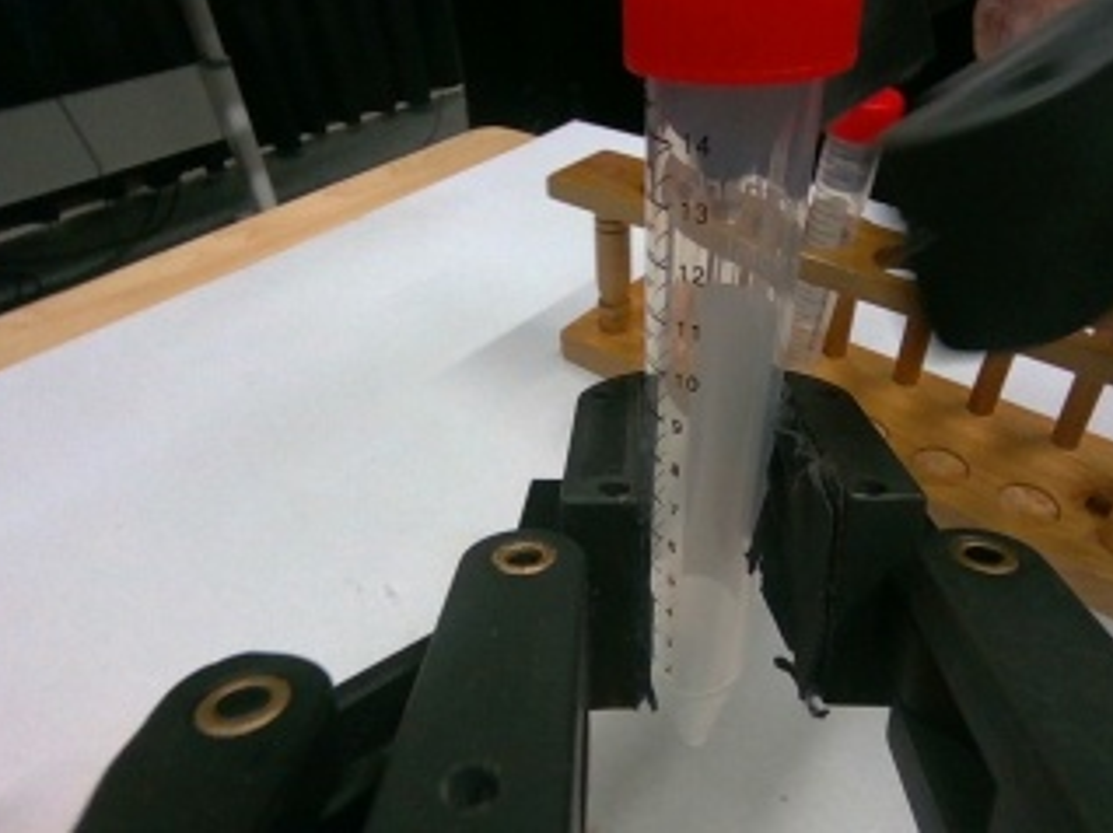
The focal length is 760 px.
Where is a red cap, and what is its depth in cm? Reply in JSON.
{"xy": [701, 36], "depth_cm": 5.5}
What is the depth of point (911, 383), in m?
0.300
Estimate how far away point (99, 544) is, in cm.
26.2
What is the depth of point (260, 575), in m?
0.251
